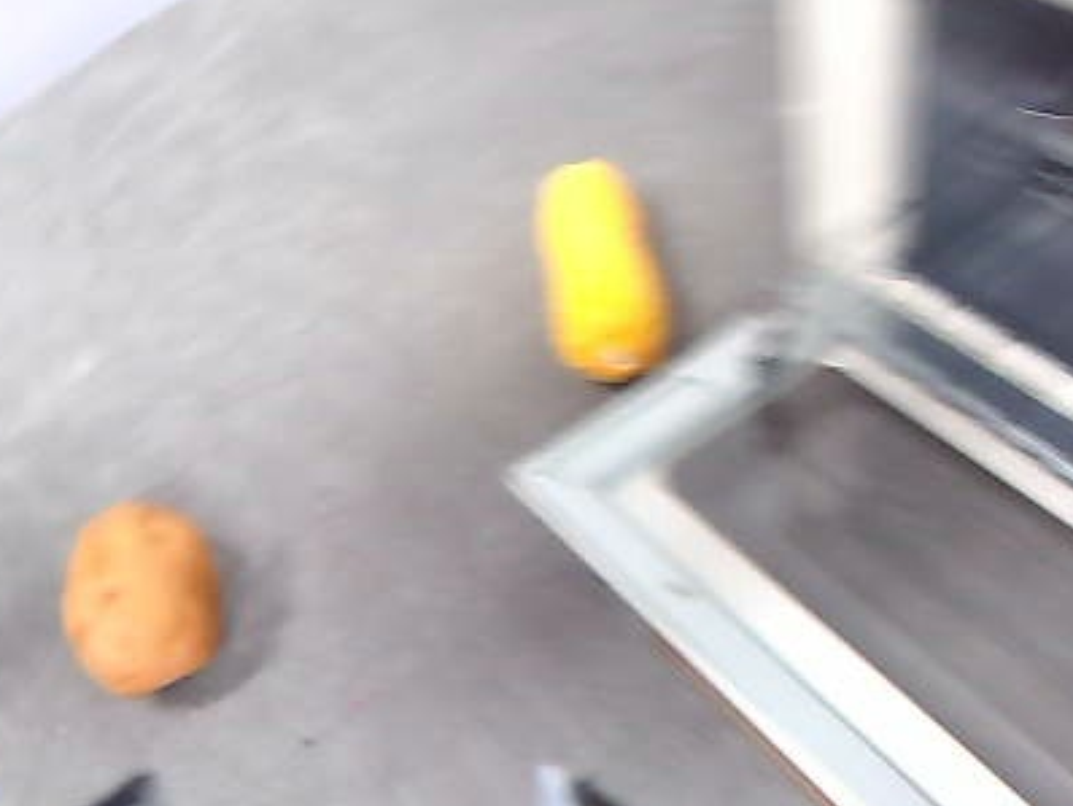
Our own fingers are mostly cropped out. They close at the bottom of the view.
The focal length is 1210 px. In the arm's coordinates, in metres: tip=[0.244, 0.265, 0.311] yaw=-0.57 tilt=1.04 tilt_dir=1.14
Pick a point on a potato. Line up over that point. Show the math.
Potato: at (138, 597)
Going straight down, the gripper lands: below the image
Error right in the image ≈ -0.147 m
Error up in the image ≈ 0.220 m
Image right, in the arm's axes = (cos(yaw), sin(yaw)) = (cos(-0.57), sin(-0.57)) = (0.842, -0.540)
Image up, in the arm's axes = (-sin(yaw), cos(yaw)) = (0.540, 0.842)
Move = error right × image right + error up × image up = -0.147 × (0.842, -0.540) + 0.220 × (0.540, 0.842) = (-0.005, 0.265) m
Goal = tip + move = (0.244, 0.265) + (-0.005, 0.265) = (0.239, 0.530) m
Distance to move = √((-0.005)² + 0.265²) = 0.265 m
Already lined up (within 0.02 m)? 0.265 ≥ 0.02, so no
